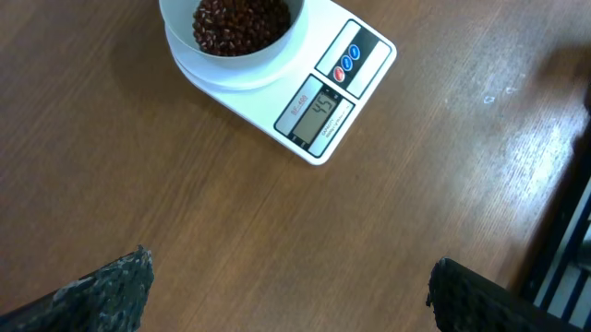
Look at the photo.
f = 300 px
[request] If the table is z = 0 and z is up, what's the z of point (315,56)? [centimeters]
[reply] 2.3 centimeters
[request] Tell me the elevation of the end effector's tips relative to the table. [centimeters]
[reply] 20.4 centimeters
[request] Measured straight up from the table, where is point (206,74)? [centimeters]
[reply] 4.2 centimeters
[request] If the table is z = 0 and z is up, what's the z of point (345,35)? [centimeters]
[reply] 2.1 centimeters
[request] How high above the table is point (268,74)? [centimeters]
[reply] 3.6 centimeters
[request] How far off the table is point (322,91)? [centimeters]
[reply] 2.0 centimeters
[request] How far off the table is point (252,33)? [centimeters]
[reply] 5.2 centimeters
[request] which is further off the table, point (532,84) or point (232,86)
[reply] Point (232,86)
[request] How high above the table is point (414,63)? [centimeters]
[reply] 0.0 centimeters
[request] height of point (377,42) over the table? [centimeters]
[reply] 1.8 centimeters
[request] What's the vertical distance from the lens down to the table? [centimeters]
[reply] 30.4 centimeters
